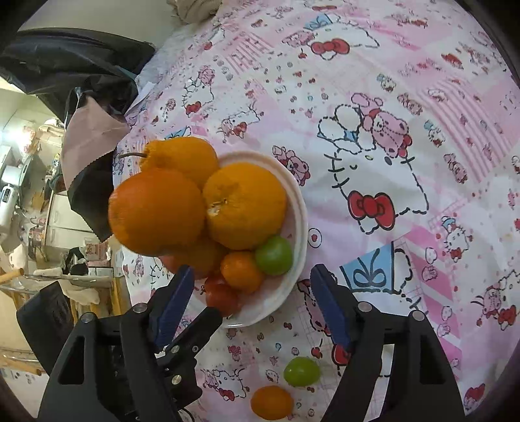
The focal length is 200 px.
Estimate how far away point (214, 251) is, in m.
0.20
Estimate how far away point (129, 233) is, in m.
0.12
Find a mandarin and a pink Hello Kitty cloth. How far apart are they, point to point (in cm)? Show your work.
Mandarin: pixel (244, 198), depth ≈ 15.7 cm
Pink Hello Kitty cloth: pixel (387, 106), depth ≈ 14.0 cm
Difference in the image plane ≈ 16.5 cm
Depth difference = 15.7 - 14.0 = 1.7 cm
Total distance = √(difference in the image plane² + depth difference²) = √(16.5² + 1.7²) = 16.6 cm
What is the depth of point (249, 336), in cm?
19.3
